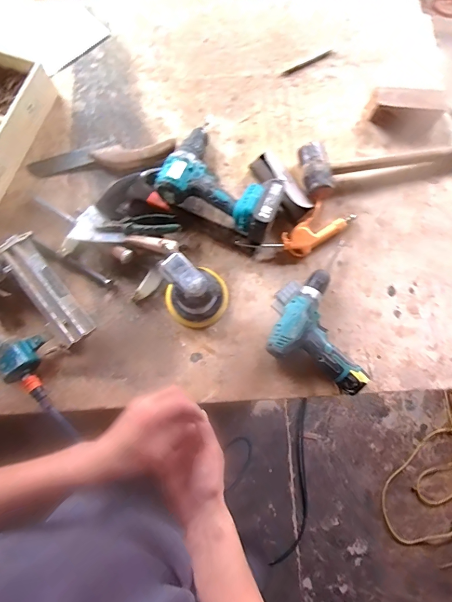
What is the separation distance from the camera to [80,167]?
782mm

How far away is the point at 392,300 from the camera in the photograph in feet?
2.35

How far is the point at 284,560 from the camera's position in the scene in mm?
1322

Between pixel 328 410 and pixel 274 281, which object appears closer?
pixel 274 281

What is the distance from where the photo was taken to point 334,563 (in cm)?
133.6

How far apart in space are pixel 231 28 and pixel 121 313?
2.333 ft

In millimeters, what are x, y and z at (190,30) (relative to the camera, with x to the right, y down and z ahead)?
(-81, -627, 844)

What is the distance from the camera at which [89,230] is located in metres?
0.71

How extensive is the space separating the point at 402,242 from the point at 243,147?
0.39m

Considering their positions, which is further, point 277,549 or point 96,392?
point 277,549

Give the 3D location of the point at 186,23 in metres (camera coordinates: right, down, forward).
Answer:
(-0.093, -0.648, 0.848)

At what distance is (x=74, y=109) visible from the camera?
81.1 centimetres

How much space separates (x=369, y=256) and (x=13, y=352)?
2.263ft

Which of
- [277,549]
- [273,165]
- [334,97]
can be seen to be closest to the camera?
[273,165]

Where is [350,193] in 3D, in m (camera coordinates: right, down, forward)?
(0.266, -0.230, 0.779)

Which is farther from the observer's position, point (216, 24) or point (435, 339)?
point (216, 24)

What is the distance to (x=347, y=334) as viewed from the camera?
70.1cm

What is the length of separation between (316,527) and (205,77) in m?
1.50

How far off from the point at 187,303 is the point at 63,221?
0.34m

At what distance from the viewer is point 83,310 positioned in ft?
2.24

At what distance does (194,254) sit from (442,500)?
1.42 m

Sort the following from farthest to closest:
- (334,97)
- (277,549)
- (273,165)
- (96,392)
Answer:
(277,549), (334,97), (273,165), (96,392)

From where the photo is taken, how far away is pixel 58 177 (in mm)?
777
